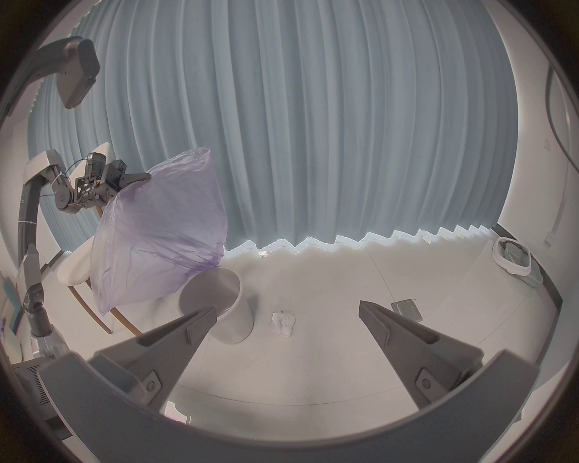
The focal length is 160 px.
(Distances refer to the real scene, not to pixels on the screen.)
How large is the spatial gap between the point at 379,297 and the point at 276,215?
642 mm

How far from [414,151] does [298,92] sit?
2.136 ft

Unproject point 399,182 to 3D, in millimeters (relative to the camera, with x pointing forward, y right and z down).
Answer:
(733, 610, -278)

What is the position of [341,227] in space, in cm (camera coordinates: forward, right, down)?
(90.0, 31.2, -2.9)

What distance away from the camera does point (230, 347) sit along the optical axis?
462 millimetres

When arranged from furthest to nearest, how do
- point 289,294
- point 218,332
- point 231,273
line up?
1. point 289,294
2. point 231,273
3. point 218,332

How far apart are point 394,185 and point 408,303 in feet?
2.00

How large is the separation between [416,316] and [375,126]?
855 mm

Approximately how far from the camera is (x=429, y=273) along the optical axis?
0.66 m

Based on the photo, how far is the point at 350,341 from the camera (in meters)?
0.46

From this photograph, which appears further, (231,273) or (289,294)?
(289,294)

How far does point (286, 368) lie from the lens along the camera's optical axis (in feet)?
1.33

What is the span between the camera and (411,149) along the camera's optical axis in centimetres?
62.6

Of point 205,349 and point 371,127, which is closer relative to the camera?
point 205,349

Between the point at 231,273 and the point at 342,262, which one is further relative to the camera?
the point at 342,262

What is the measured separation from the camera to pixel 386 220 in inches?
34.67

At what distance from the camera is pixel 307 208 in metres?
0.82

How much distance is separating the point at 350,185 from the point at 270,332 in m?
0.76

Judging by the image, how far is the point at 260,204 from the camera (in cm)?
83.5

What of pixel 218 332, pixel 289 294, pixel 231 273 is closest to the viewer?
pixel 218 332

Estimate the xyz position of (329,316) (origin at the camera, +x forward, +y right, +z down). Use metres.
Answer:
(0.553, 0.158, 0.328)

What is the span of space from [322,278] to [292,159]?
0.57m

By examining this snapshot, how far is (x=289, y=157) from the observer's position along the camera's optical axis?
684 millimetres
